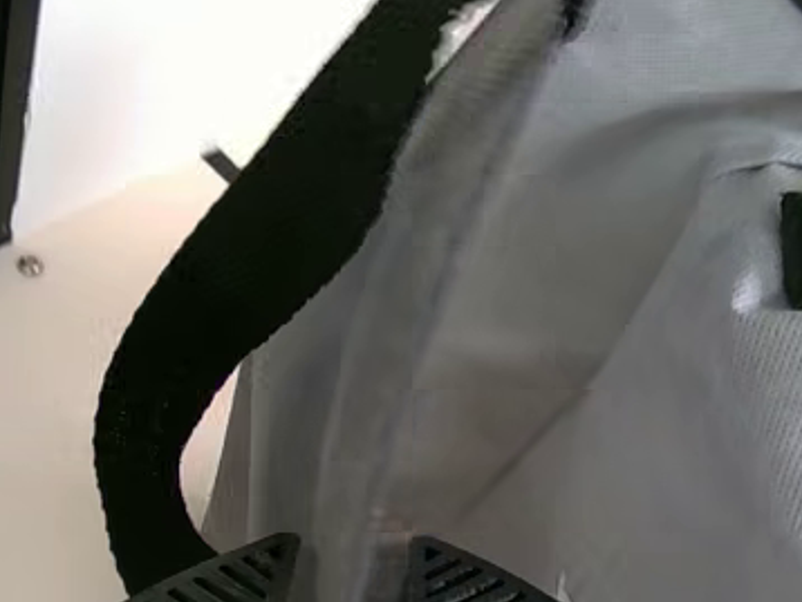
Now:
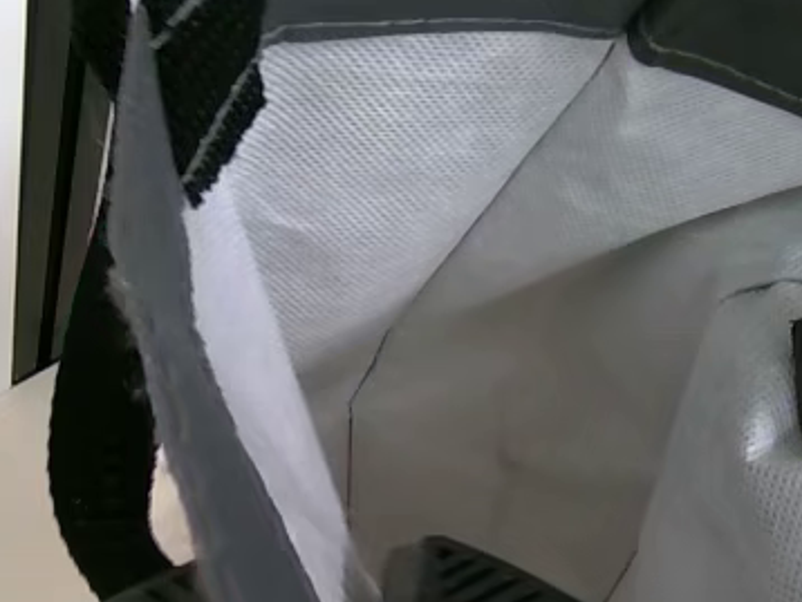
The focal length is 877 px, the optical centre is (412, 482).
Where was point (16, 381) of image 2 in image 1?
out of view
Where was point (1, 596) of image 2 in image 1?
out of view
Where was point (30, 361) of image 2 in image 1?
out of view
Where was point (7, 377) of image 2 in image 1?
out of view
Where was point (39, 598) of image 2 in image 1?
out of view
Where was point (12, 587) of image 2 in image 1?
out of view
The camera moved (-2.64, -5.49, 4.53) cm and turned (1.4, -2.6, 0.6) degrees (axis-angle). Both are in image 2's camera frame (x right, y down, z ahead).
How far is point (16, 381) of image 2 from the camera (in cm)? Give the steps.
Match in image 1: out of view, so can't triangulate
Depth ~ 44.4 cm
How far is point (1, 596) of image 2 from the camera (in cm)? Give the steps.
Match in image 1: out of view, so can't triangulate
Depth ~ 39.9 cm
